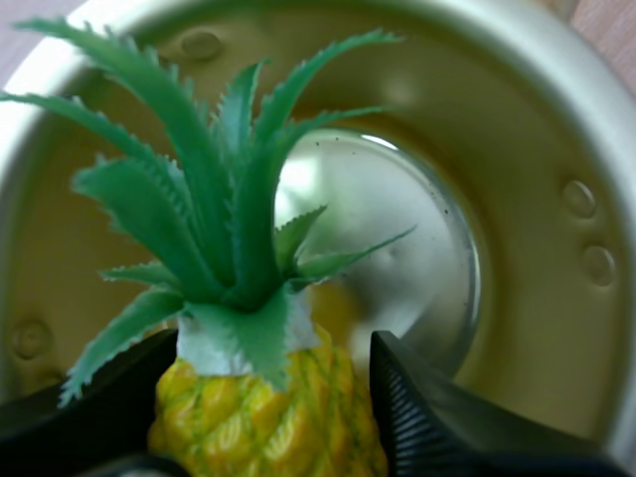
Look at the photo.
Operator: At what distance from the camera does the open pot at column 556, row 297 appear in millimeters? Roughly is fine. Use a full sentence.
Robot: Seen from the camera, the open pot at column 556, row 297 lies at a depth of 102 mm.
Operator: Quick check: how far is the open pot at column 556, row 297 from the point at column 602, row 365 in millimeters? Roughly is fine. Use a full sentence.
Robot: The open pot at column 556, row 297 and the point at column 602, row 365 are 22 mm apart.
Operator: How do the point at column 530, row 284 and the point at column 314, row 187 compare, which is closer to the camera? Use a full sentence.
Robot: Measured from the camera, the closer of the point at column 530, row 284 and the point at column 314, row 187 is the point at column 530, row 284.
Operator: Can you tell me which is farther away, the point at column 581, row 186 or the point at column 474, row 301? Use a full sentence.
Robot: Measured from the camera, the farther of the point at column 581, row 186 and the point at column 474, row 301 is the point at column 474, row 301.
Operator: Quick one: depth of the point at column 590, row 168 in millimeters? Roughly is fine. Use a full sentence.
Robot: The point at column 590, row 168 lies at roughly 77 mm from the camera.
Operator: What's the depth to the point at column 373, row 277 in millimeters? Roughly is fine. Use a full sentence.
Robot: The estimated depth of the point at column 373, row 277 from the camera is 147 mm.
